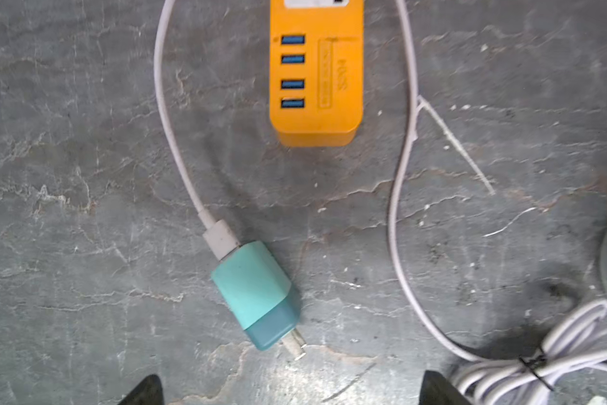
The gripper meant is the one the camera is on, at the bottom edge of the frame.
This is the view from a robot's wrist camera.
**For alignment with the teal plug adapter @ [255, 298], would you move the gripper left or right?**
left

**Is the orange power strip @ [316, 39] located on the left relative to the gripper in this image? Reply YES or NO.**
NO

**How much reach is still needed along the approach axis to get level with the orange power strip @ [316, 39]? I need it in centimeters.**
12.8 cm

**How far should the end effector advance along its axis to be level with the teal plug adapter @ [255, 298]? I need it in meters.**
0.063 m

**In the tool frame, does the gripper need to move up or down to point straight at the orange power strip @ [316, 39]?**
up

